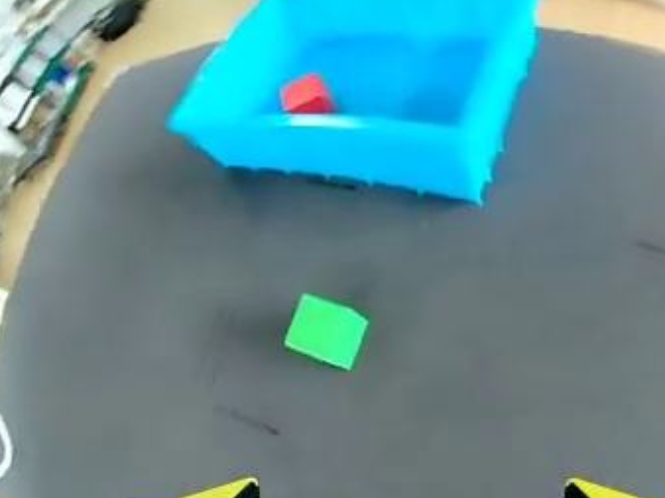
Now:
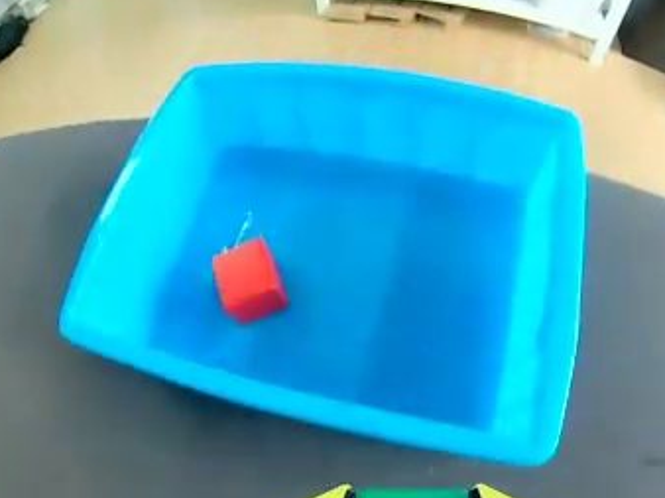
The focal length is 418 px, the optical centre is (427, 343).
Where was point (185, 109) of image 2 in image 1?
[273, 11]
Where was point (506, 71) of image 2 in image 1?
[610, 30]
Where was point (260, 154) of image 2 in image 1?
[332, 39]
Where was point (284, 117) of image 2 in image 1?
[344, 9]
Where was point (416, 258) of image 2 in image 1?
[435, 87]
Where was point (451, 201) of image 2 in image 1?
[468, 53]
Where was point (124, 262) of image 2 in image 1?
[224, 96]
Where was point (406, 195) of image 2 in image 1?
[434, 52]
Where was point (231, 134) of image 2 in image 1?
[310, 27]
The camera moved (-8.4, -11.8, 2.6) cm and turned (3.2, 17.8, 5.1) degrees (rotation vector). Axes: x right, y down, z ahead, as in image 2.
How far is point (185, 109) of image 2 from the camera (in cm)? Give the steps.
Same point in image 1: (273, 11)
Lens distortion: too large to triangulate
Depth ~ 18.3 cm
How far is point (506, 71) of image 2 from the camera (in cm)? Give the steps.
Same point in image 1: (610, 30)
Lens distortion: too large to triangulate
Depth ~ 116.4 cm
